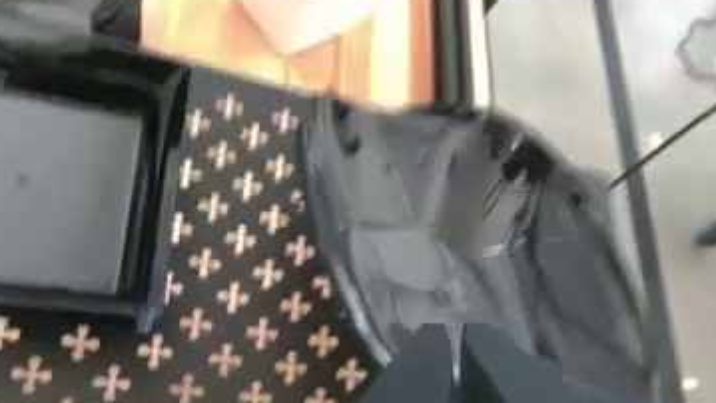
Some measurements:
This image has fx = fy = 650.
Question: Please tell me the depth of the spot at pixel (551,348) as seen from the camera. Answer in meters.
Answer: 0.159 meters

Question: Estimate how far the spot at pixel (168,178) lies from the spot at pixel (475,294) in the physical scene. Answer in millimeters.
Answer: 79 millimeters

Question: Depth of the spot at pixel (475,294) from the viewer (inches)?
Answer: 6.3 inches

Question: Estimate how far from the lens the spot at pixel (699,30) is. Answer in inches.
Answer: 84.6 inches

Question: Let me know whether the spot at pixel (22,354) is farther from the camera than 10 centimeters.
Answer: yes

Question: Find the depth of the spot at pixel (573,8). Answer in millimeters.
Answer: 1933 millimeters

